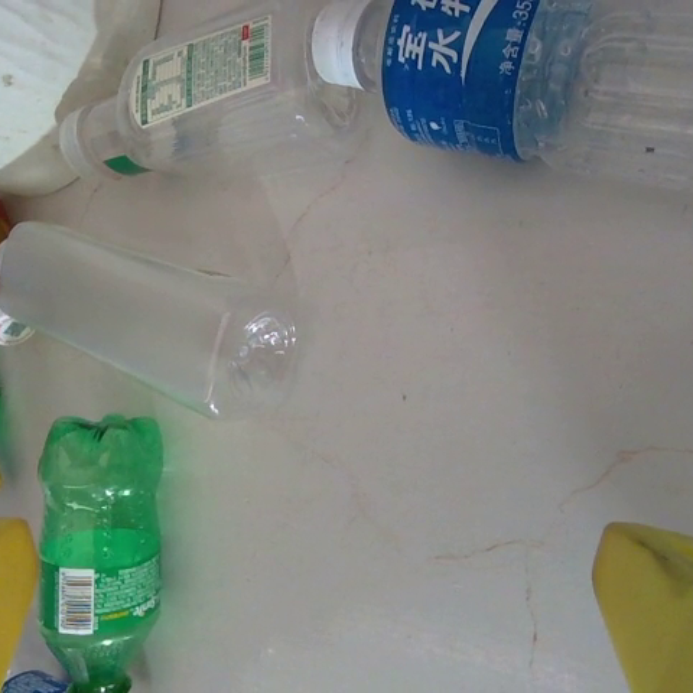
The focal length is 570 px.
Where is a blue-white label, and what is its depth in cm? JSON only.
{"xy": [452, 51], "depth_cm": 16.8}
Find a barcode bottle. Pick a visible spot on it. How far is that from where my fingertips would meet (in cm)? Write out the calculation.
Where the fingertips would meet: pixel (315, 549), depth ≈ 9.4 cm
Barcode bottle: pixel (225, 94), depth ≈ 22.0 cm
Forward = object depth − fingertip depth = 22.0 − 9.4 = 12.6 cm
Right of the fingertips ≈ -3.3 cm
Down from the fingertips ≈ -13.2 cm
Straight-line distance = √(forward² + right² + down²) = √(12.6² + (-3.3)² + (-13.2)²) = 18.5 cm
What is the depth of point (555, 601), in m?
0.205
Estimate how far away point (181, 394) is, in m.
0.236
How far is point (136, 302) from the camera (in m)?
0.252
